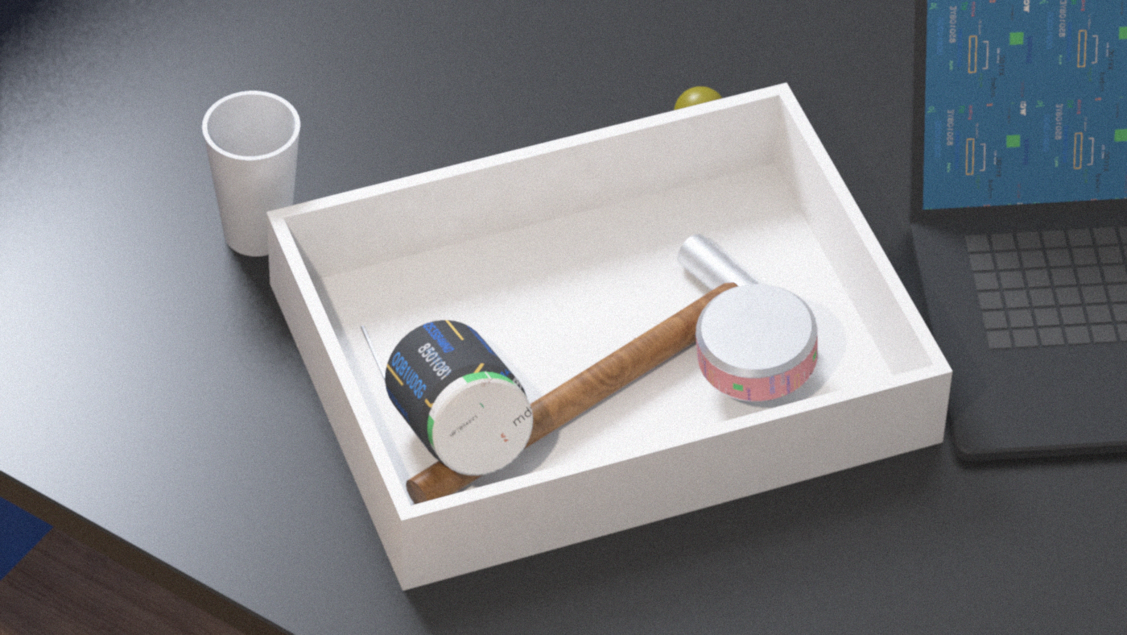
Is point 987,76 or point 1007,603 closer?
point 1007,603

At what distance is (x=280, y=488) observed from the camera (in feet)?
9.08

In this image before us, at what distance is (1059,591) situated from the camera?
8.922ft

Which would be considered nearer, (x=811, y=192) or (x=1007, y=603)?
(x=1007, y=603)

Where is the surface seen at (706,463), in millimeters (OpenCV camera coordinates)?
(98, 100, 2728)

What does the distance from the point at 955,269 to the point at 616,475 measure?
35.0cm

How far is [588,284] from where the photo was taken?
2898 millimetres

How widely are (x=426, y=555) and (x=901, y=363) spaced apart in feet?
1.24

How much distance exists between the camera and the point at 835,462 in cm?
278.0

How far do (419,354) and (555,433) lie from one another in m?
0.12

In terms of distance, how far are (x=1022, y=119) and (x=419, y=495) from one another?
53.5 centimetres

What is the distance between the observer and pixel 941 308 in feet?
9.44

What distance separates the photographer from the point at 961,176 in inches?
115.07

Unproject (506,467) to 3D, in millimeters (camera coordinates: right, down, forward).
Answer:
(-39, 104, 2780)

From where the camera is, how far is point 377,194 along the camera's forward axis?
2856 mm

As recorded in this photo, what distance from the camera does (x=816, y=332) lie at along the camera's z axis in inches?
109.98
